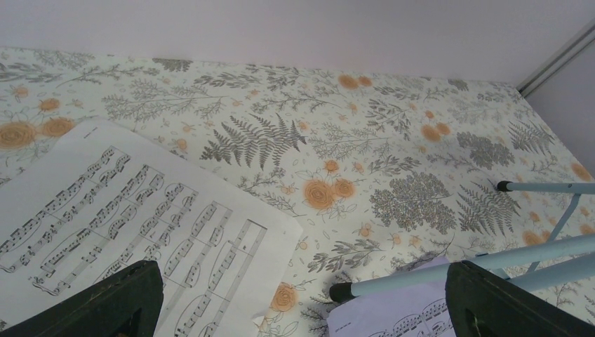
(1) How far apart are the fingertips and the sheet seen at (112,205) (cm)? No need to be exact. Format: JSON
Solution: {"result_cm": 31}
